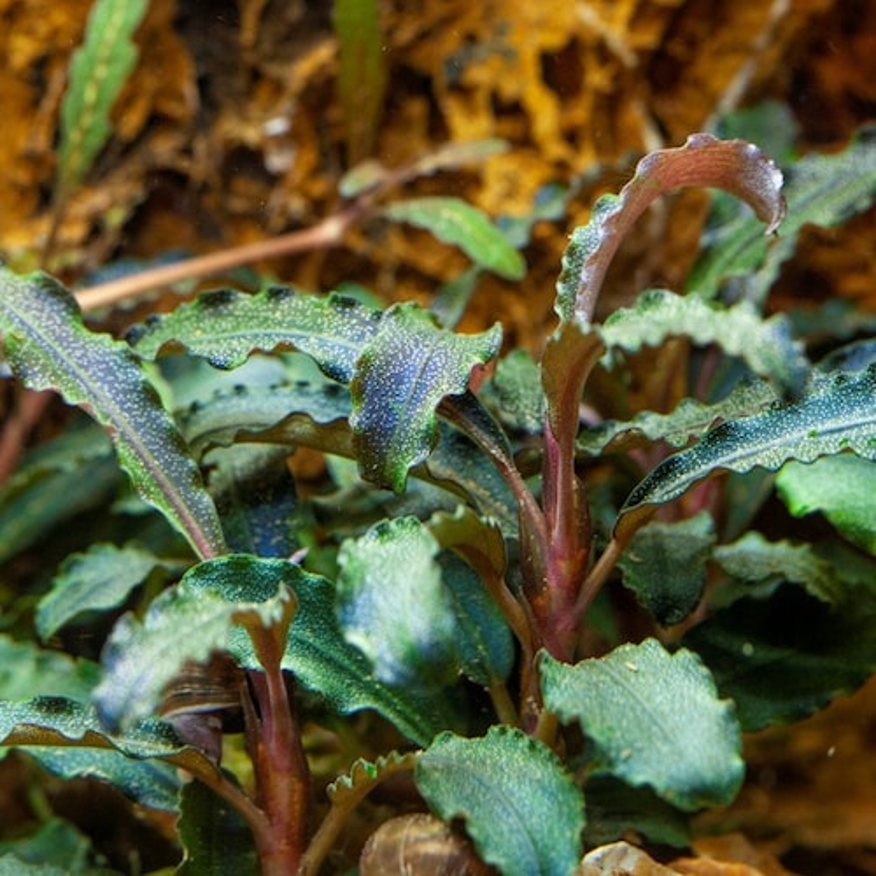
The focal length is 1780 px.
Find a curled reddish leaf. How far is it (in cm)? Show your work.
Location: (645, 190)
Edges: (558, 281), (759, 149)
Apparent span = √((759 − 558)² + (281 − 149)²) = 240 px
True span ≈ 2.6 cm
Depth = focal length × true span / apparent span = 1780 × 2.6 / 240 = 19.3 cm
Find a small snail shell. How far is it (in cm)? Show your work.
Location: (204, 701)
Edges: (190, 743), (221, 654)
Apparent span = √((221 − 190)² + (743 − 654)²) = 94 px
True span ≈ 1.1 cm
Depth = focal length × true span / apparent span = 1780 × 1.1 / 94 = 20.8 cm
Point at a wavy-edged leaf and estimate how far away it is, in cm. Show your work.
Location: (263, 328)
Edges: (128, 333), (375, 328)
Apparent span = √((375 − 128)² + (333 − 328)²) = 247 px
True span ≈ 2.9 cm
Depth = focal length × true span / apparent span = 1780 × 2.9 / 247 = 20.9 cm
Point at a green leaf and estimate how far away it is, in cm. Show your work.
Location: (303, 640)
Edges: (195, 566), (433, 734)
Apparent span = √((433 − 195)² + (734 − 566)²) = 291 px
True span ≈ 3.2 cm
Depth = focal length × true span / apparent span = 1780 × 3.2 / 291 = 19.6 cm
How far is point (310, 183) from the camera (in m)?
0.306
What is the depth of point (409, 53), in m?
0.303
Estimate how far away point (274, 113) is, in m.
0.303
